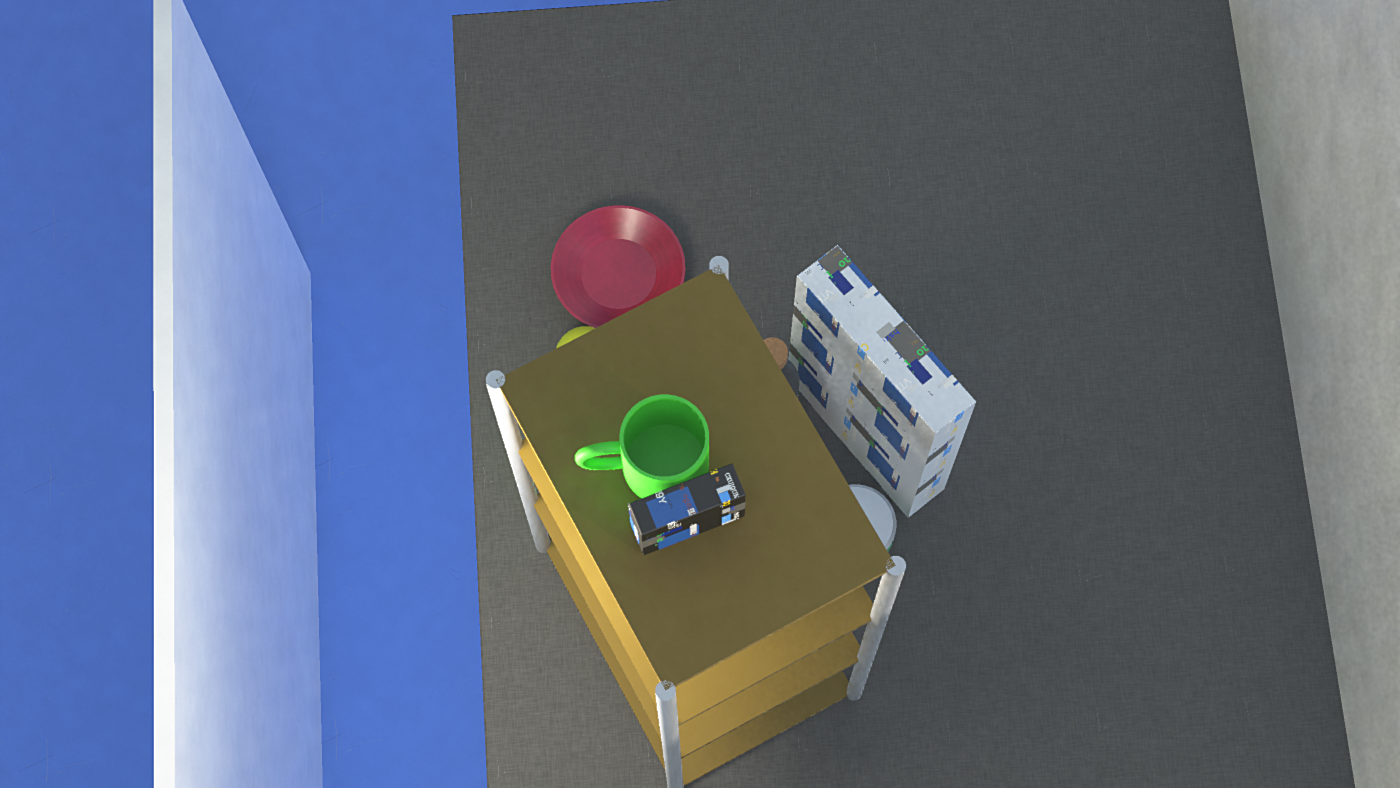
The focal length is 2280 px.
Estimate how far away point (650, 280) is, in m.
2.51
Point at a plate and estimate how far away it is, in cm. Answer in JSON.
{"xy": [614, 263], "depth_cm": 251.2}
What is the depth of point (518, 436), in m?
2.02
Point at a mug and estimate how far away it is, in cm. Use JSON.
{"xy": [655, 445], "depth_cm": 185.8}
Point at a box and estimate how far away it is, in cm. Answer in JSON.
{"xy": [876, 382], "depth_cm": 218.7}
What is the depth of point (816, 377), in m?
2.37
